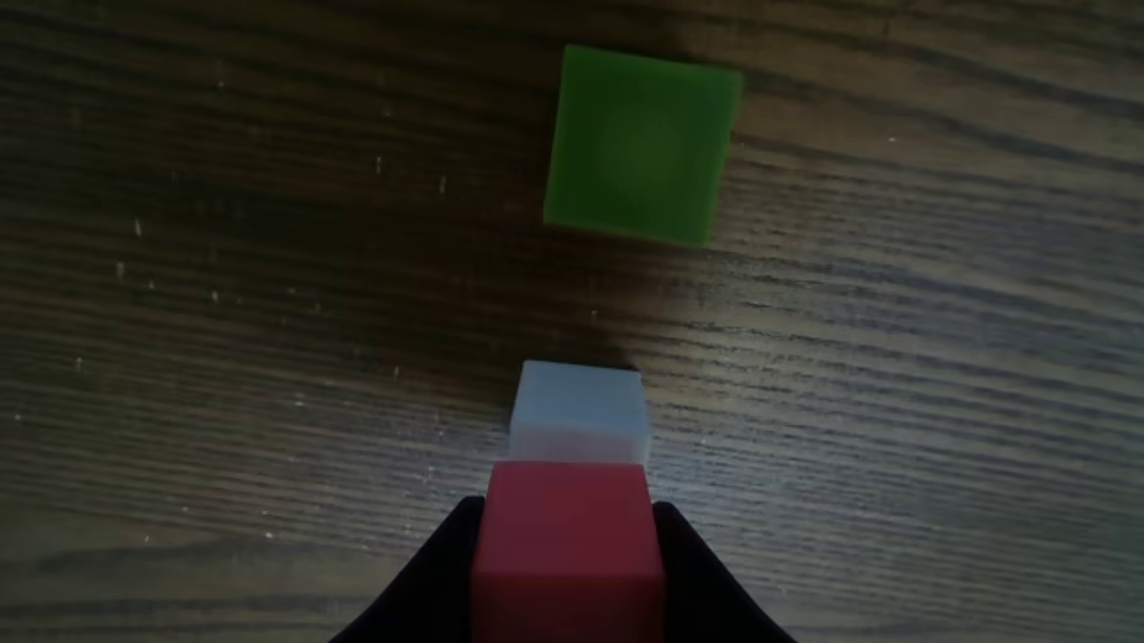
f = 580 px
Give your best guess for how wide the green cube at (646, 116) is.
2.5 cm.

